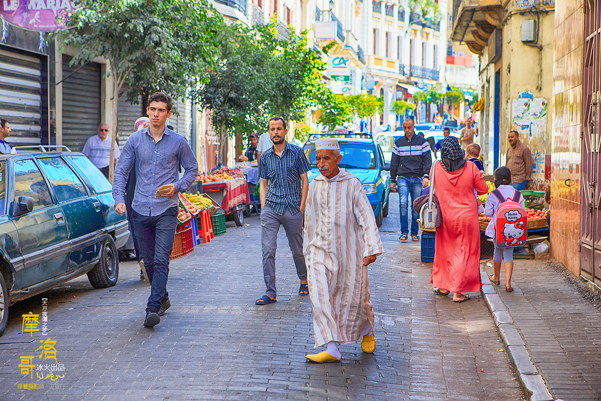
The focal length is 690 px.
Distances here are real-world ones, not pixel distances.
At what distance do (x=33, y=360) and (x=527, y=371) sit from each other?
357 cm

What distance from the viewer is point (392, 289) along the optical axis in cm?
819

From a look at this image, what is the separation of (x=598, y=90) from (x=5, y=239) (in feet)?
20.0

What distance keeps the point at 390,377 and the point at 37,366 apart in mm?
2514

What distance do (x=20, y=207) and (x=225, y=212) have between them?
25.0ft

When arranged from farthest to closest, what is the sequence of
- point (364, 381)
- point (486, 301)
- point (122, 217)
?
point (122, 217) → point (486, 301) → point (364, 381)

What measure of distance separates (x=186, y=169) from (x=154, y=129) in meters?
0.46

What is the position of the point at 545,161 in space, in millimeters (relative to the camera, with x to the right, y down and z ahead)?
(4891, -787, 13859)

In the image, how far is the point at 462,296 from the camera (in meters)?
7.61

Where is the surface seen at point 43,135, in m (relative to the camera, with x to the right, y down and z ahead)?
(-5.14, -1.31, 13.89)

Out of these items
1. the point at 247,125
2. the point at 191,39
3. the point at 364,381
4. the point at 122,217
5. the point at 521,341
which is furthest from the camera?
the point at 247,125

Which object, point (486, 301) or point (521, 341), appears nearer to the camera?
point (521, 341)

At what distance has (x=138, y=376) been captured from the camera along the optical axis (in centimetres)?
470

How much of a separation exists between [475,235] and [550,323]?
1437mm

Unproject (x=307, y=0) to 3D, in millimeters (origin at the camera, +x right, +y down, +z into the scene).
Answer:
(385, -11088, 38469)

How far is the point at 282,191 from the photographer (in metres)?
7.23

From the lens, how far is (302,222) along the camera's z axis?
26.4ft

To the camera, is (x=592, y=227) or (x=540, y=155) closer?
(x=592, y=227)

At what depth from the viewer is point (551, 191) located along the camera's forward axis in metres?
9.60

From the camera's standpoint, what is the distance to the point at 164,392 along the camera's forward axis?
4.39m

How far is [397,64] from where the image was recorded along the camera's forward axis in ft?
214

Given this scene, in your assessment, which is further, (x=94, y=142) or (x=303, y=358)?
(x=94, y=142)

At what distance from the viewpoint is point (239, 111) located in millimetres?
18875
